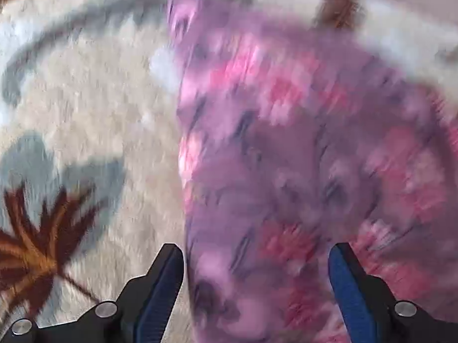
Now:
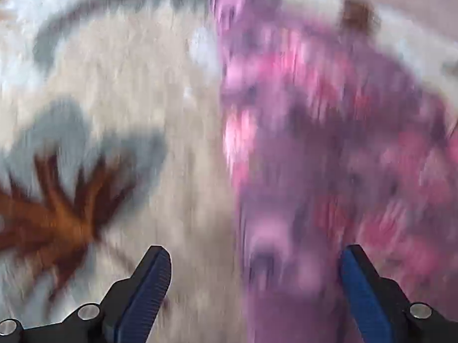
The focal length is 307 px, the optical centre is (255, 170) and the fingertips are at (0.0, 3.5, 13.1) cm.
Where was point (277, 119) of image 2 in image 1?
[223, 131]
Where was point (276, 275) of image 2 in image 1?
[219, 310]
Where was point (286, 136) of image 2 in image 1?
[234, 149]
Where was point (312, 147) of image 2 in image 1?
[268, 160]
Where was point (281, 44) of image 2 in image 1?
[233, 50]
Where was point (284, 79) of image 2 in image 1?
[233, 87]
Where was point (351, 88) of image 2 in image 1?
[319, 90]
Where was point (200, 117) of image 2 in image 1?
[158, 138]
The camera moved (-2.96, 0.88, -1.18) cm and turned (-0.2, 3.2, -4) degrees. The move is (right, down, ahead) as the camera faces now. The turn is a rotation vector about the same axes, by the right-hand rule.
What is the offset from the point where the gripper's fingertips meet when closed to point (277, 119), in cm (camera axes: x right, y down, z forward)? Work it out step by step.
Same point in image 1: (223, 131)
Lens distortion: small
Corrected for the turn = (223, 131) rotated by (0.2, -3.2, 4) degrees = (208, 127)
Shift in x = 208 − 277 = -69 px
Pixels from centre = 208 − 255 = -47 px
Depth = (focal length × move right − pixels from centre × move ahead) / shift = (307 × (-2.96) − (-47) × (-1.18)) / (-69) = (-908.72 − 55.46) / (-69) = -964.18 / (-69) = 14.0 cm
Right of the camera = (x − centre x) × depth / focal length = (277 − 255) × 14.0 / 307 = 1.0 cm
Down from the camera = (y − centre y) × depth / focal length = (119 − 170) × 14.0 / 307 = -2.3 cm
From the fingertips = (right, down, depth) − fingertips = (1.0, -2.3, 14.0) − (0.0, 3.5, 13.1) = (1.0, -5.8, 0.9) cm
Between the fingers? no
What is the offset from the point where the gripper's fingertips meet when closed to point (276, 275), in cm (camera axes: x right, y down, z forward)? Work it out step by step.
Same point in image 1: (219, 310)
Lens distortion: significant, but it mostly cancels in the depth
Corrected for the turn = (219, 310) rotated by (0.2, -3.2, 4) degrees = (192, 306)
Shift in x = 192 − 276 = -84 px
Pixels from centre = 192 − 255 = -63 px
Depth = (focal length × move right − pixels from centre × move ahead) / shift = (307 × (-2.96) − (-63) × (-1.18)) / (-84) = (-908.72 − 74.34) / (-84) = -983.06 / (-84) = 11.7 cm
Right of the camera ≈ 0.8 cm
Down from the camera ≈ 4.2 cm
From the fingertips = (right, down, depth) − fingertips = (0.8, 4.2, 11.7) − (0.0, 3.5, 13.1) = (0.8, 0.7, -1.4) cm
Between the fingers? yes
